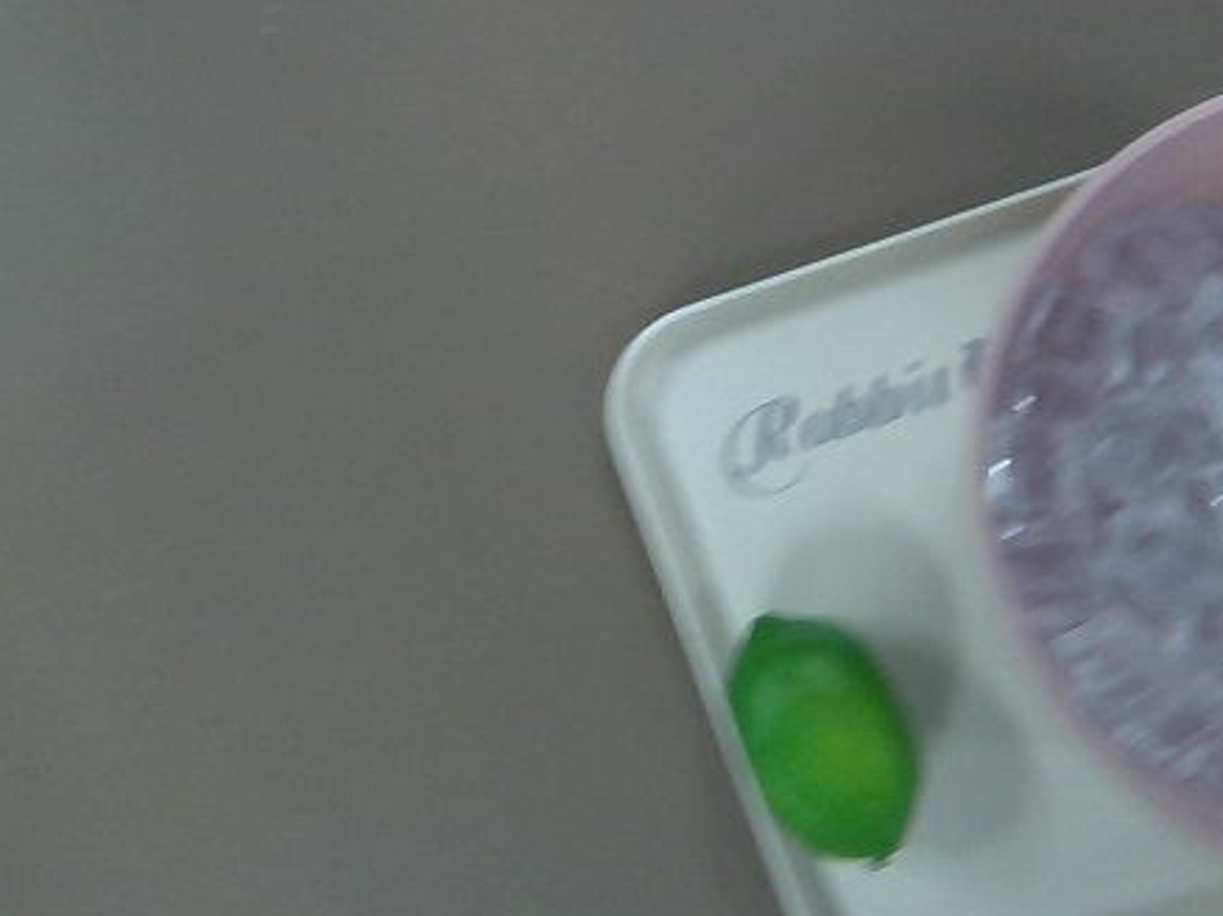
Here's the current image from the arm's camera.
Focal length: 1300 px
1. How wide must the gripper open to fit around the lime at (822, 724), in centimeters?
4.2 cm.
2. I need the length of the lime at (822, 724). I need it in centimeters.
6.9 cm.
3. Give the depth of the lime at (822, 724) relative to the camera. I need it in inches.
13.6 in.
